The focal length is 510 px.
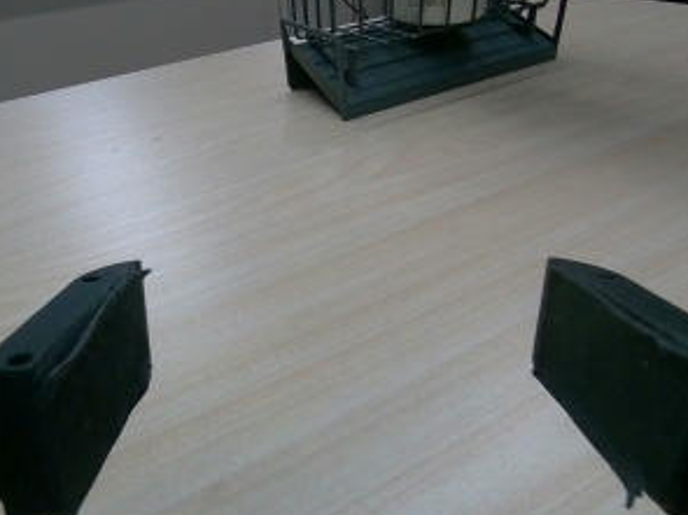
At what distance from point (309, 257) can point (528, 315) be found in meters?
0.11

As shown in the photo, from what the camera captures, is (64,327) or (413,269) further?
(413,269)

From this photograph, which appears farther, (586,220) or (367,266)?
(586,220)

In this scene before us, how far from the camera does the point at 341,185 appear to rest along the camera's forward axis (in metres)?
0.32

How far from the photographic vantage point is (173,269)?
0.848 ft

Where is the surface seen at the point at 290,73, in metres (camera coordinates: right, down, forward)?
(-0.048, -0.163, 0.442)

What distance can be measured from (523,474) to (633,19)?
585mm

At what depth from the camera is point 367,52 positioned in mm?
431

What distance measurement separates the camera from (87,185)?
1.096 feet

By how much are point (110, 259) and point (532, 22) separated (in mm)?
422

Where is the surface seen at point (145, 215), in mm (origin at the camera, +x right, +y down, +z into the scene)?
(-121, -26, 300)

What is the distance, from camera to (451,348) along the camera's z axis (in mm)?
210

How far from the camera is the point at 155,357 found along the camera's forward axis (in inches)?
8.31

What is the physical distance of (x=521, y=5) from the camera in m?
0.48

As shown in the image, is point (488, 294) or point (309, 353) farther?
point (488, 294)

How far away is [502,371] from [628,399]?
0.12m

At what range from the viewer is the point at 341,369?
20.3 cm
